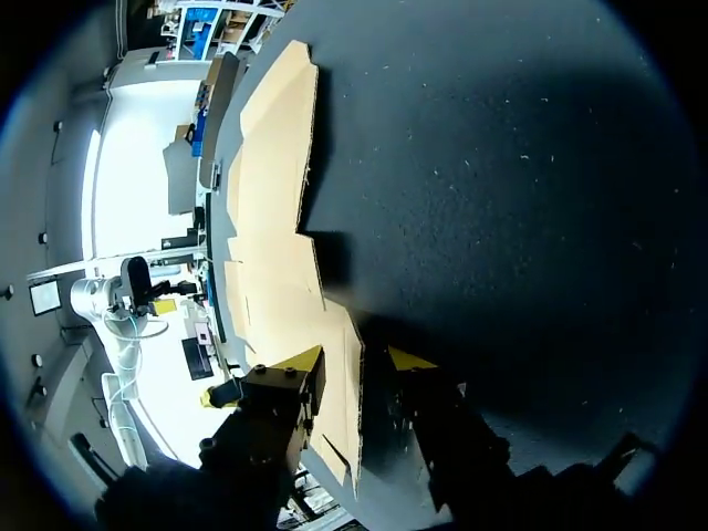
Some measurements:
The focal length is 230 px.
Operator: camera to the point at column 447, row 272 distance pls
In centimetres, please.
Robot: The camera is 7.4 centimetres from the point at column 447, row 272.
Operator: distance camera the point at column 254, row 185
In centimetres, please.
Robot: The depth is 21.8 centimetres.
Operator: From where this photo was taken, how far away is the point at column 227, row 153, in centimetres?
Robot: 39.8 centimetres, roughly.
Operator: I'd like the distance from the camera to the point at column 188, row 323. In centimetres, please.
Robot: Roughly 263.8 centimetres from the viewpoint.
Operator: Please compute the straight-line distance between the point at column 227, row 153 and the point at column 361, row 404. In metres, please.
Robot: They're about 0.507 metres apart.
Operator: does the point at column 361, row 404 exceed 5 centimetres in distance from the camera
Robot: yes
